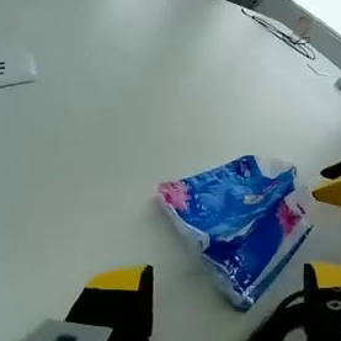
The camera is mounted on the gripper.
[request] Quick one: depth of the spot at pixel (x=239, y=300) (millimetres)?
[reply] About 157 millimetres.
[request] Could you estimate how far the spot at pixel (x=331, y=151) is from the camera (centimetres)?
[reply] About 38.6 centimetres.
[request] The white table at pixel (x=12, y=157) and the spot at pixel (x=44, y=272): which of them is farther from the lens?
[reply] The white table at pixel (x=12, y=157).
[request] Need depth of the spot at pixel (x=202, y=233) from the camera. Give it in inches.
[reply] About 6.0 inches.
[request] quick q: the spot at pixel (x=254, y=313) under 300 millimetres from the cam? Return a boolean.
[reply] True
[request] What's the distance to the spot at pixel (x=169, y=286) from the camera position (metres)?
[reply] About 0.159 metres.
